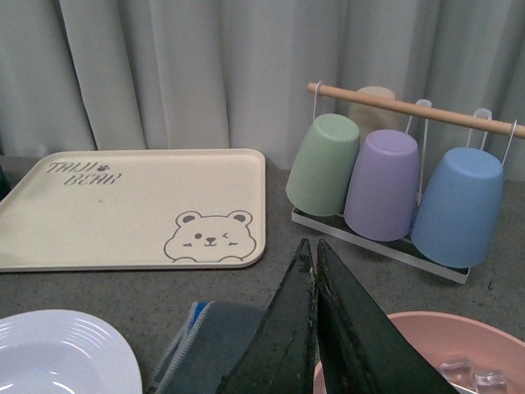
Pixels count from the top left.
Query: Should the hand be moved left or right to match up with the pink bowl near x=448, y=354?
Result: Right
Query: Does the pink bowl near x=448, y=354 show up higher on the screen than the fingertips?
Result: No
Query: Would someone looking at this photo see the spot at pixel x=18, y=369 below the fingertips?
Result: Yes
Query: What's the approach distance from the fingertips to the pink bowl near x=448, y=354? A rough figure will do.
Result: 4 inches
